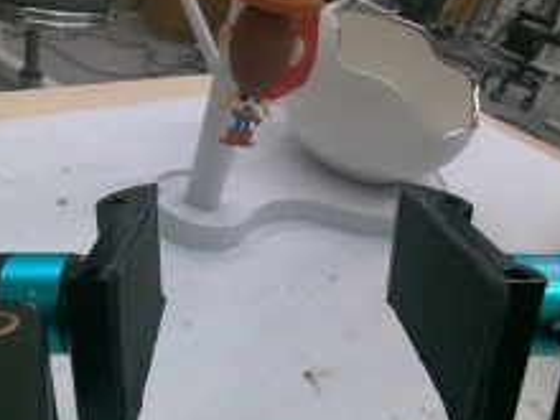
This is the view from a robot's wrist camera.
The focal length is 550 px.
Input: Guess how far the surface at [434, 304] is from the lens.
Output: 9.7 centimetres
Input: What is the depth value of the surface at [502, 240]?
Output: 41.7 centimetres
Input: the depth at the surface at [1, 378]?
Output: 5.8 centimetres
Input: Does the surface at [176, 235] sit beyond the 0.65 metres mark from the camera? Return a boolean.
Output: false
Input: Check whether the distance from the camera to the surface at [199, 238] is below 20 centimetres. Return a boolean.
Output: false
